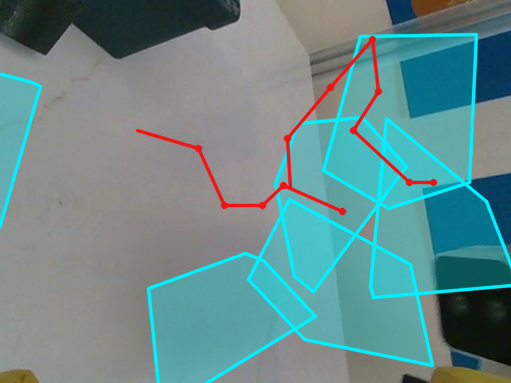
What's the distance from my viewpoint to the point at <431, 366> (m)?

~0.655 m

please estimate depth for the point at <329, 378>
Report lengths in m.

~0.540 m

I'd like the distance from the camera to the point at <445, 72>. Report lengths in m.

~0.749 m

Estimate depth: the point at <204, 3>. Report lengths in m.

~0.231 m

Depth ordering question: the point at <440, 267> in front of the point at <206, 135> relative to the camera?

yep

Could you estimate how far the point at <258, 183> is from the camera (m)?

~0.447 m

